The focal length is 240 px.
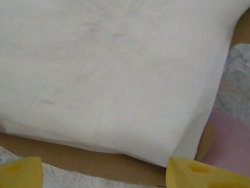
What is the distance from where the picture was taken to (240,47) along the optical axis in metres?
0.271

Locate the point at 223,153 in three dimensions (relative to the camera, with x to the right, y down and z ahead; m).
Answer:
(0.085, 0.051, 0.221)

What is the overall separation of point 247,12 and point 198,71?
0.223ft

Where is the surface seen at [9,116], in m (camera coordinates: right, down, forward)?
(-0.085, 0.017, 0.171)

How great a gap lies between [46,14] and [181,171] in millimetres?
140

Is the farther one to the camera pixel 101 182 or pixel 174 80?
pixel 101 182

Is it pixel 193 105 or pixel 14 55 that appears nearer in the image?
pixel 14 55

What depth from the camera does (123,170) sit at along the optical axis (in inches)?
8.29

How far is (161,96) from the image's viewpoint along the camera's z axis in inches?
8.68

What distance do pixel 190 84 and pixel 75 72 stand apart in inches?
4.20

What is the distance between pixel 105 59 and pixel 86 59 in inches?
0.61

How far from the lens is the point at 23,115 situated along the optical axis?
176 mm

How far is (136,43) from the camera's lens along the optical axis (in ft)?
0.647

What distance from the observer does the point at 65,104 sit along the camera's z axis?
0.630ft

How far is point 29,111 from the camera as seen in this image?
179 mm

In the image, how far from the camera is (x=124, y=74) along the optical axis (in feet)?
0.662

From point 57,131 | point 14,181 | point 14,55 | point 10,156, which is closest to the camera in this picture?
point 14,181

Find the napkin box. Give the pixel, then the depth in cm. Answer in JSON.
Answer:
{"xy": [86, 153], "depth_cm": 20.8}
